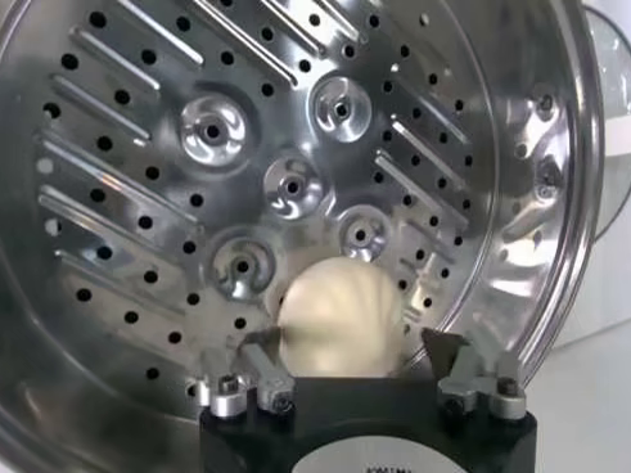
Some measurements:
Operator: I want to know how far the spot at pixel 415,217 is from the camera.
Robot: around 26.5 cm
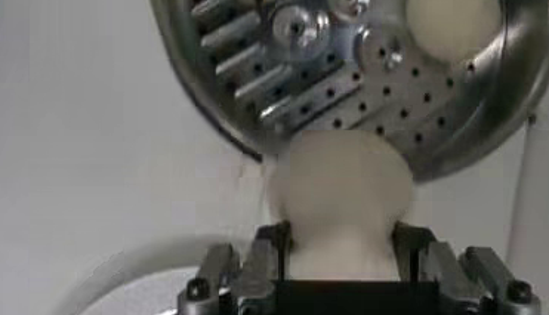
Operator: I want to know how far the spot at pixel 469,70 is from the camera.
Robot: around 39.0 cm
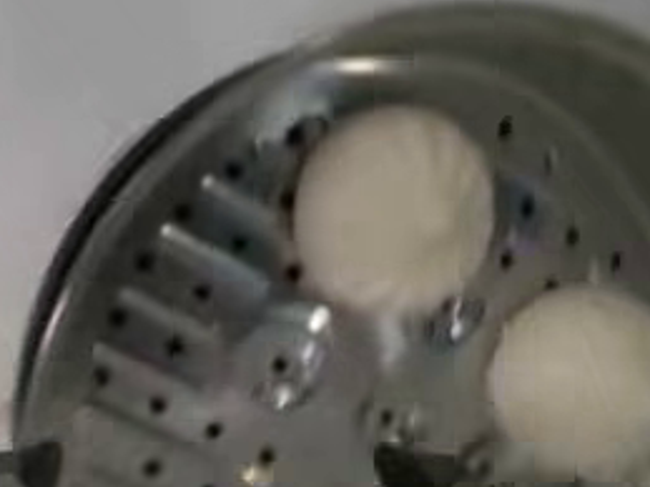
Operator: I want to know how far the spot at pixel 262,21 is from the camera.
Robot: around 46.0 cm
